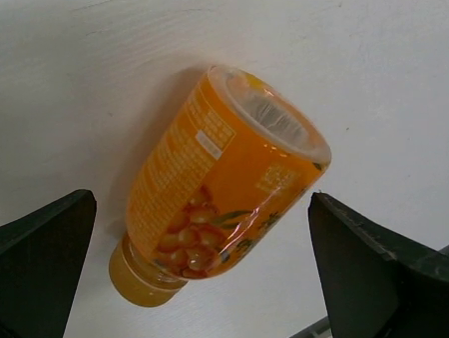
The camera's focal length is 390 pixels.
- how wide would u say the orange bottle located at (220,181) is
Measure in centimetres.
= 5.8
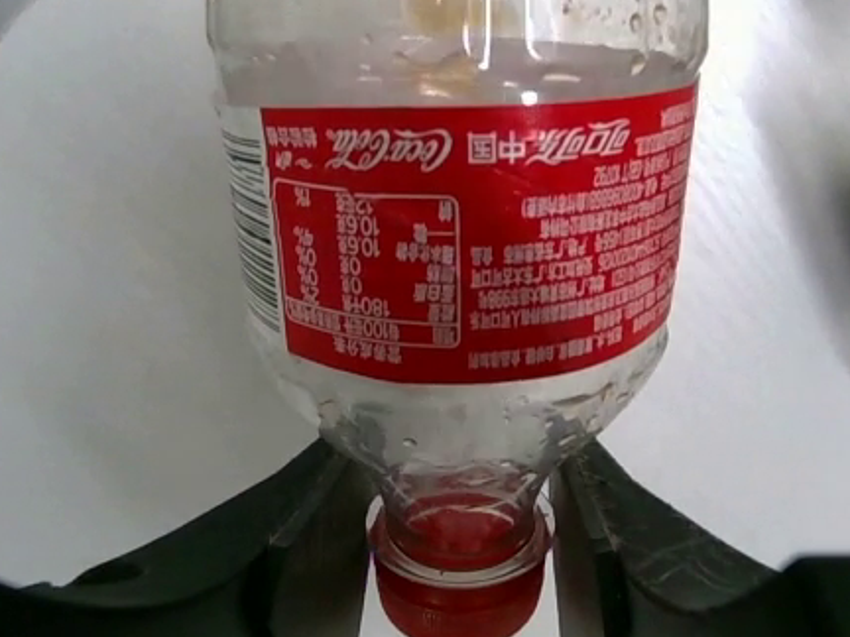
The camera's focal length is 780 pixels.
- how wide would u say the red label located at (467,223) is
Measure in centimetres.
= 3.1
